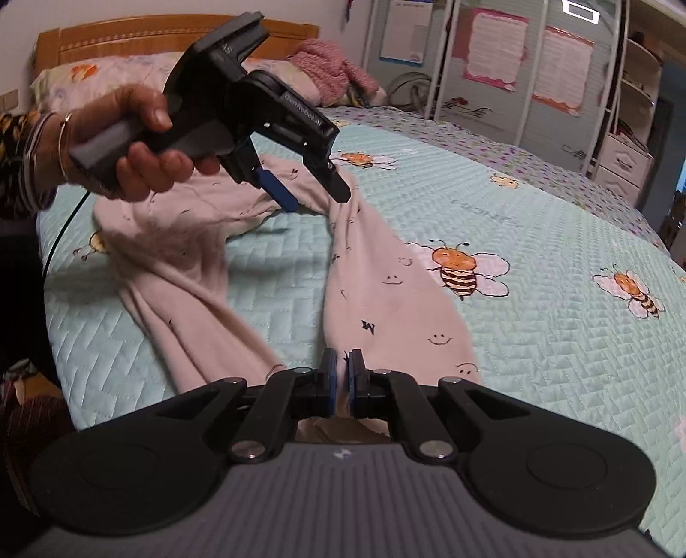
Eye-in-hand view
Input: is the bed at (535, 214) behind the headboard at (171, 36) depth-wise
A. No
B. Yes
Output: A
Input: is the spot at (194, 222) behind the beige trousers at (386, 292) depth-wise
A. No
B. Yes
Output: B
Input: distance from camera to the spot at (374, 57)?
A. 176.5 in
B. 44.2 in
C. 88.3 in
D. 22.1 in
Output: C
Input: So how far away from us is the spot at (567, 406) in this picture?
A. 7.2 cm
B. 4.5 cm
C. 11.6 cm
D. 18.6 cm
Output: D
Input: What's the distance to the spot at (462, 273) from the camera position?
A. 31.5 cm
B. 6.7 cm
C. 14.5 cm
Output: A
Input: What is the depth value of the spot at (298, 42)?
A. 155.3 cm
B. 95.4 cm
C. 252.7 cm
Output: A
